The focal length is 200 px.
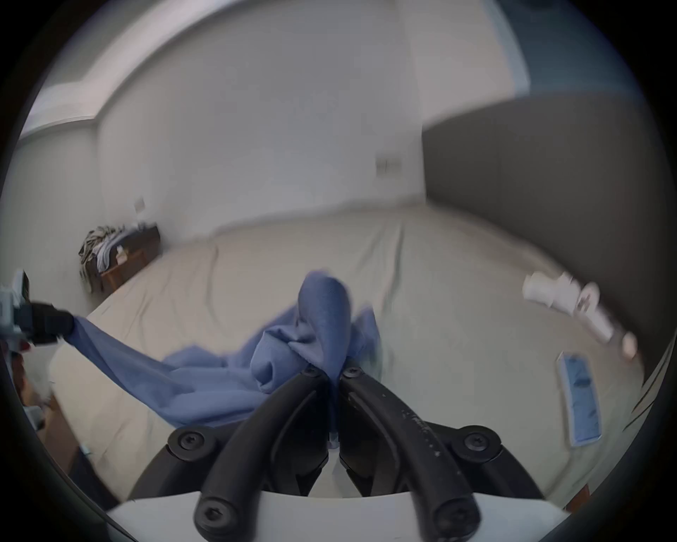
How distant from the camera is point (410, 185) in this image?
1263 mm

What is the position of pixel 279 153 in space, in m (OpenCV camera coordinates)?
(-0.393, -0.781, 1.146)

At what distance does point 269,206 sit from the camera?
1.332 meters

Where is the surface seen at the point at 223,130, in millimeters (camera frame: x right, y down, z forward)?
(-801, -983, 1016)

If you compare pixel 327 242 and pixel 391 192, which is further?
pixel 391 192

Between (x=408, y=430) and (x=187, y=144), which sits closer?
(x=408, y=430)

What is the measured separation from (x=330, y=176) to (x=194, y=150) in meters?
1.080

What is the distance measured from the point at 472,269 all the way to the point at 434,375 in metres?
0.285

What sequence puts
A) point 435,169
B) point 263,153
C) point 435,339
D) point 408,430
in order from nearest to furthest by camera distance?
point 408,430 < point 435,339 < point 435,169 < point 263,153

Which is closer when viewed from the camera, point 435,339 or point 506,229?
point 435,339

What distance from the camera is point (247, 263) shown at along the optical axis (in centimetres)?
62.2

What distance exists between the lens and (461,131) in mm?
640

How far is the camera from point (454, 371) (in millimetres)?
215

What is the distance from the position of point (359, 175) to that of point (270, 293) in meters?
1.092

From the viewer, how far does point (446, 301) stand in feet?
1.079

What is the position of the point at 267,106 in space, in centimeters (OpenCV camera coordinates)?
(-46.3, -107.8, 96.3)

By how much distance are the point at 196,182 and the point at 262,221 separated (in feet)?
2.423

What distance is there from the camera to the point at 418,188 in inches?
50.12

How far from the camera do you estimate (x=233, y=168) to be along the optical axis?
3.851 ft

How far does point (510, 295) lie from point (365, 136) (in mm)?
1231

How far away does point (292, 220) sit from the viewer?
1018 mm

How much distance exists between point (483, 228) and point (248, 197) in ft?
4.631

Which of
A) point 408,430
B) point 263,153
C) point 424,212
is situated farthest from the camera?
point 263,153
